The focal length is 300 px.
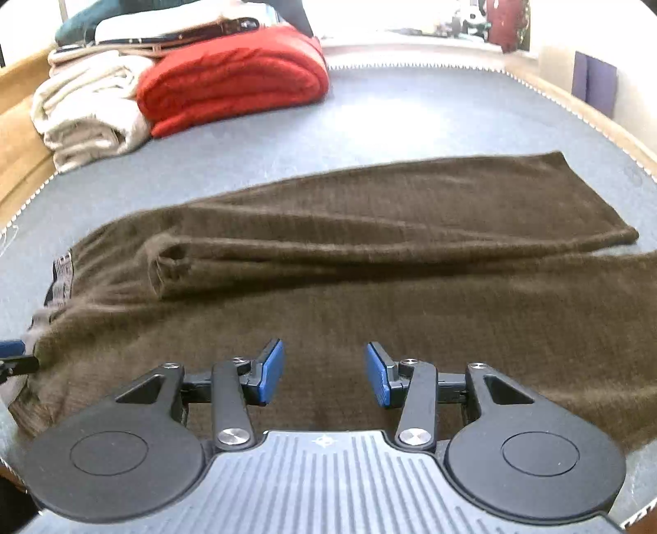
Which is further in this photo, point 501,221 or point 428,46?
point 428,46

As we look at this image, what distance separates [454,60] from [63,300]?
62.32 inches

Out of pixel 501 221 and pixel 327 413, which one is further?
pixel 501 221

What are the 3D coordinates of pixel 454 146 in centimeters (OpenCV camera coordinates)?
(25.5, -24.0, 52.1)

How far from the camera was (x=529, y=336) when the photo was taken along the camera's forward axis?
24.7 cm

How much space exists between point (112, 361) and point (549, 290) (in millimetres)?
508

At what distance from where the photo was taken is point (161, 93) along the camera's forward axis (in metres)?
0.732

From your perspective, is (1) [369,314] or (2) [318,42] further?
(2) [318,42]

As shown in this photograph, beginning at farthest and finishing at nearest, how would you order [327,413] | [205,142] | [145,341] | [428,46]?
[428,46], [205,142], [145,341], [327,413]

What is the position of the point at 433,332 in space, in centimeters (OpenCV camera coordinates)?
(10.2, 5.7, 26.9)

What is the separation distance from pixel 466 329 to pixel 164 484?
0.281 m

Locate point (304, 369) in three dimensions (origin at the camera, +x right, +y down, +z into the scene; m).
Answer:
(-0.017, 0.086, 0.257)

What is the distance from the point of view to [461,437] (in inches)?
2.08

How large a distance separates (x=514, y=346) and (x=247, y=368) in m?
0.259

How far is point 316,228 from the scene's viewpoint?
0.348 meters

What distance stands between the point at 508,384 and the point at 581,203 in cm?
49.4

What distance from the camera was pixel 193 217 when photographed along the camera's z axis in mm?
392

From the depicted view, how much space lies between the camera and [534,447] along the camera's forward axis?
4.4 cm

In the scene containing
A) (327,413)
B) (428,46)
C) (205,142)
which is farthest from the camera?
(428,46)

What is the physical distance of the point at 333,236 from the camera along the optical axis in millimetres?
344

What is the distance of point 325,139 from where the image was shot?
23.73 inches

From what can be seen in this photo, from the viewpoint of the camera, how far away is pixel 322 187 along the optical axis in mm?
426

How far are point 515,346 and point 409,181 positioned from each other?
0.281m
